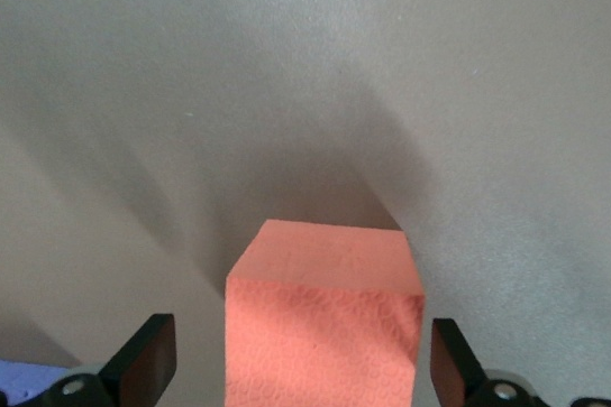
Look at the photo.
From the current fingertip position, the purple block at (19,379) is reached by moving 139 millimeters left, 38 millimeters down and 38 millimeters forward.
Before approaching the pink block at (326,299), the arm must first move 9 millimeters right and 29 millimeters up.
